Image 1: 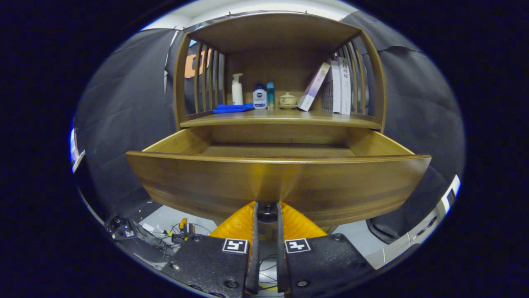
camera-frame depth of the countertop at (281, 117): 0.277 metres
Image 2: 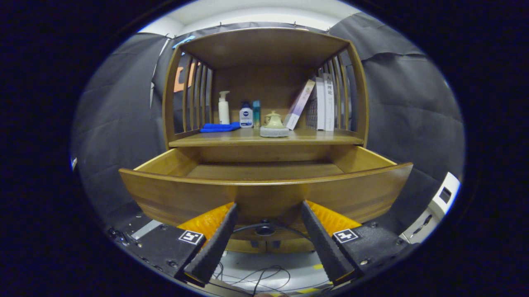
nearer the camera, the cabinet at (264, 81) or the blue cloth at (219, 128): the blue cloth
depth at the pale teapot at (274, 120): 0.323 metres
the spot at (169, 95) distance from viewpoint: 0.257 metres
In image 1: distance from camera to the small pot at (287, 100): 0.493 metres
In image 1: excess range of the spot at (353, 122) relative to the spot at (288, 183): 0.126 metres
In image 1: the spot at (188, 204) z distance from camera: 0.160 metres
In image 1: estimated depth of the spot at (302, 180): 0.123 metres
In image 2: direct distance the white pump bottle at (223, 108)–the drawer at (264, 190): 0.502 metres
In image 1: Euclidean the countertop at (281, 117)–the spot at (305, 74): 0.411 metres
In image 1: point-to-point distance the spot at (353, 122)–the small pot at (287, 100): 0.310 metres
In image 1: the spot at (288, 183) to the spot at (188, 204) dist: 0.157 metres
